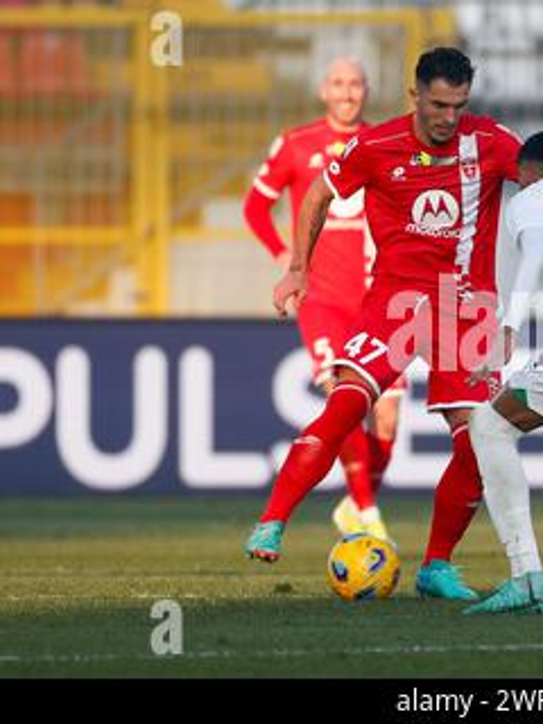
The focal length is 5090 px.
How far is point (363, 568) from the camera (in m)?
19.83
